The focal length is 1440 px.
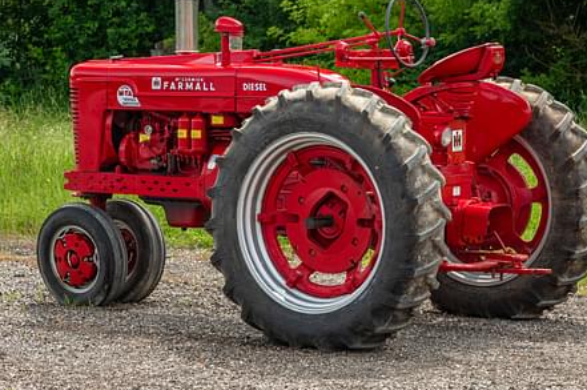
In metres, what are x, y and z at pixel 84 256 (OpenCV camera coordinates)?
(-1.21, 0.35, 8.34)

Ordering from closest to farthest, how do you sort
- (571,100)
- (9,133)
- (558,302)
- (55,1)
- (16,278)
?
(558,302), (16,278), (9,133), (571,100), (55,1)

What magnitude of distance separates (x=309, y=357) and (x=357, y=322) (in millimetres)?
279

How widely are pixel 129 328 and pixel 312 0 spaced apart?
19351 millimetres

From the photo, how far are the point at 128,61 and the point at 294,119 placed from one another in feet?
6.26

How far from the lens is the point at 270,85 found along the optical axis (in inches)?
303

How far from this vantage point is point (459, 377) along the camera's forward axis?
6.33m

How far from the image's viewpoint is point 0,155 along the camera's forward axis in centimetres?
1337

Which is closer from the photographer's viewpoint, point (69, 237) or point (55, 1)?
point (69, 237)

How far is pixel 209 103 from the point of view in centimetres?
798

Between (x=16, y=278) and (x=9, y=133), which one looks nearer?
(x=16, y=278)

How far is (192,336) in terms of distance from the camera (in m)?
7.51

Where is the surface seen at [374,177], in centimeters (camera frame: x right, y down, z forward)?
(38, -8, 683)

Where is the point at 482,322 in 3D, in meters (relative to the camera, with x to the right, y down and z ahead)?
(1.05, 0.71, 8.01)

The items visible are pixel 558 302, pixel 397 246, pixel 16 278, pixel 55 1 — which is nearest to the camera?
pixel 397 246

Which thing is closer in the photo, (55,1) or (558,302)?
(558,302)

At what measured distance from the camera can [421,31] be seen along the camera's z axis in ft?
84.4

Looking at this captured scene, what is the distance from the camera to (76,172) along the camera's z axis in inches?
340

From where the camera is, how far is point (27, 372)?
6477 millimetres

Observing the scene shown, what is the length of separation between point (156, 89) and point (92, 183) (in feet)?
2.42

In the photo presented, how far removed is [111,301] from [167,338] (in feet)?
3.49

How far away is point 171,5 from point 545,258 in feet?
84.2

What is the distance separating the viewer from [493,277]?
8.16 m
